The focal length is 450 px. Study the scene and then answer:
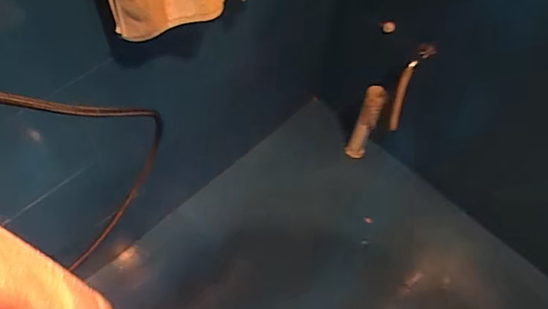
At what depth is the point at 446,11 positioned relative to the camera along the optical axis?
130.2 cm

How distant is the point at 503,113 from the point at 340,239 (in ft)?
2.466

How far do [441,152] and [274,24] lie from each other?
0.857m

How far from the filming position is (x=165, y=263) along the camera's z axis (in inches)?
54.29

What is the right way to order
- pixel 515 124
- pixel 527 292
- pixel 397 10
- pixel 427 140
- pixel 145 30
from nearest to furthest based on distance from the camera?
pixel 145 30 < pixel 397 10 < pixel 527 292 < pixel 515 124 < pixel 427 140

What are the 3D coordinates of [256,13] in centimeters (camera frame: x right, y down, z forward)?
(-5.1, -39.7, 124.8)

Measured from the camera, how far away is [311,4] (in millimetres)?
1314

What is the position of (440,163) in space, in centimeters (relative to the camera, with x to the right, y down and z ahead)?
(64.2, 2.9, 182.9)

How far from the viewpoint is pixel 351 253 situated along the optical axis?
4.654ft

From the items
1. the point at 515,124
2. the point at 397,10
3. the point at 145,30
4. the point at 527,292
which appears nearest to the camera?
the point at 145,30

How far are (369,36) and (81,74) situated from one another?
0.932 m

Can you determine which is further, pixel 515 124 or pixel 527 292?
pixel 515 124

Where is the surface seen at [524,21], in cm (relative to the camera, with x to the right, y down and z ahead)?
(71.4, -38.4, 133.6)

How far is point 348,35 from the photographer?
56.12 inches

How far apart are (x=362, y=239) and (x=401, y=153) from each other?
568 mm

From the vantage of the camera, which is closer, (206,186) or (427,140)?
(206,186)

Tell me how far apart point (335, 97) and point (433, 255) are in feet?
2.005

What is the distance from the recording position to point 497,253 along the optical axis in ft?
4.930

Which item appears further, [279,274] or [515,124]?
[515,124]

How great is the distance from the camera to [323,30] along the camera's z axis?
1.412 m

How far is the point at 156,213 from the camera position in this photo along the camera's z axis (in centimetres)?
137.3

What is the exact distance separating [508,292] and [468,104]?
0.617 m

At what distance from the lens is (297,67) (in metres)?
1.553
